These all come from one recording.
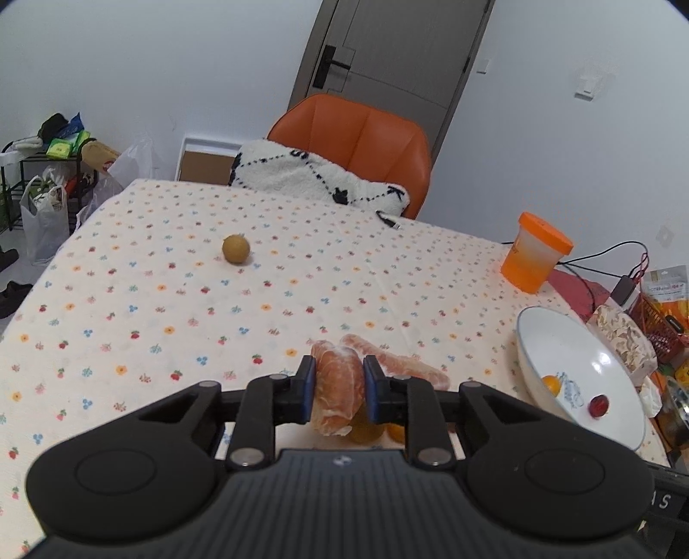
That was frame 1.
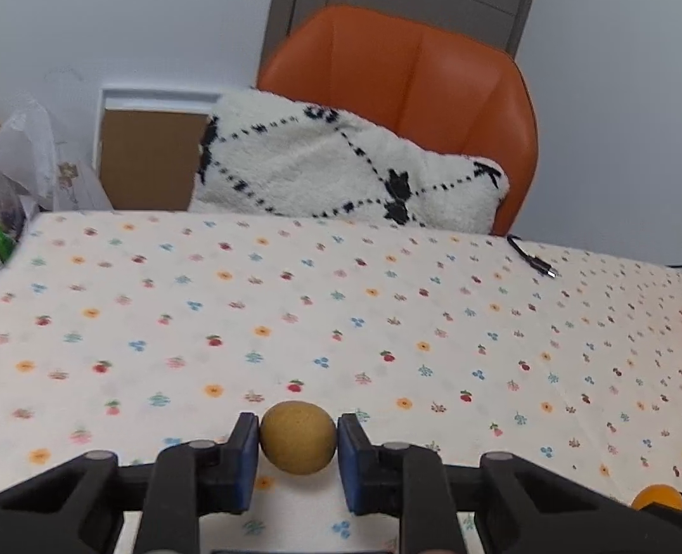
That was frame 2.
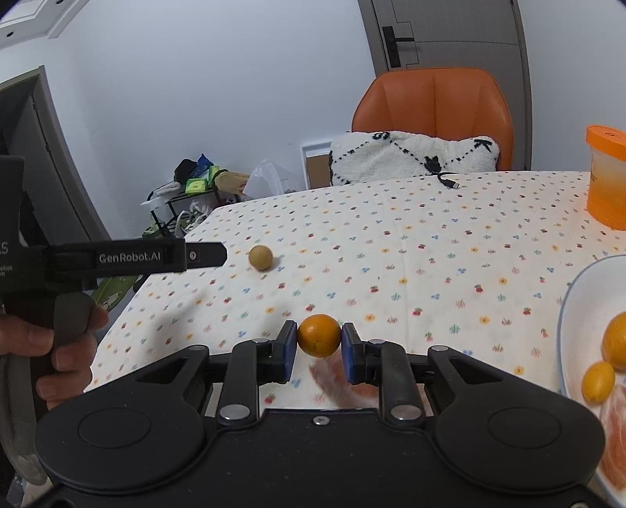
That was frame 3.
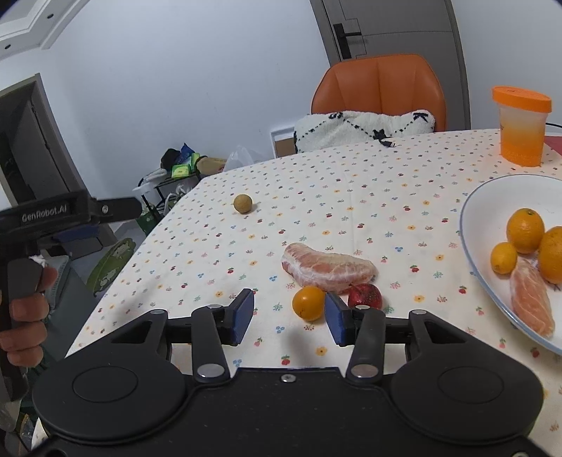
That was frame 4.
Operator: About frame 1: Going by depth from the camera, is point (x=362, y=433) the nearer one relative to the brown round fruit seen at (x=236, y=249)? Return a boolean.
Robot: True
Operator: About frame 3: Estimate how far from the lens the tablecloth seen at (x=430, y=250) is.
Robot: About 26.9 centimeters.
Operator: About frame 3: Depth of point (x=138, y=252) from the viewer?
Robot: About 13.5 centimeters.
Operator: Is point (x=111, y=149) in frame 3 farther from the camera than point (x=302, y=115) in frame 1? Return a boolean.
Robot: True
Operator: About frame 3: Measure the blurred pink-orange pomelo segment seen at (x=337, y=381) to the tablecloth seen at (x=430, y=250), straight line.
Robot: About 15.9 centimeters.
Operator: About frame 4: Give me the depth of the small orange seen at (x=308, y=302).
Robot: About 18.1 centimeters.
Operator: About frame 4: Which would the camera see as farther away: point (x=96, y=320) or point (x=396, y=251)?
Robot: Point (x=96, y=320).
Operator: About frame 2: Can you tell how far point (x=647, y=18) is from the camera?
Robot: About 95.9 centimeters.
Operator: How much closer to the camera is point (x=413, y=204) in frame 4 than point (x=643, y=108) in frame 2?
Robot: 76.7 centimeters.
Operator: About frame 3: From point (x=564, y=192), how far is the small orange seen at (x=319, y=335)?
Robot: About 39.8 centimeters.
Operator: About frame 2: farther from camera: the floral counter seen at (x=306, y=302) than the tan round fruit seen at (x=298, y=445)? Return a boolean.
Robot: True
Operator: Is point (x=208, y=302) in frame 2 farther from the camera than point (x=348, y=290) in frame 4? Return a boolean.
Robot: True
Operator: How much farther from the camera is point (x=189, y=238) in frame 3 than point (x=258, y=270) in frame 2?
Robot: 14.2 centimeters.
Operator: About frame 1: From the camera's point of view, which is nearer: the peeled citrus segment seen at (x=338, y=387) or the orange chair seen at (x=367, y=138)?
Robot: The peeled citrus segment.
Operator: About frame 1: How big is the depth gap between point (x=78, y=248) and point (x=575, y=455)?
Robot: About 18.1 centimeters.
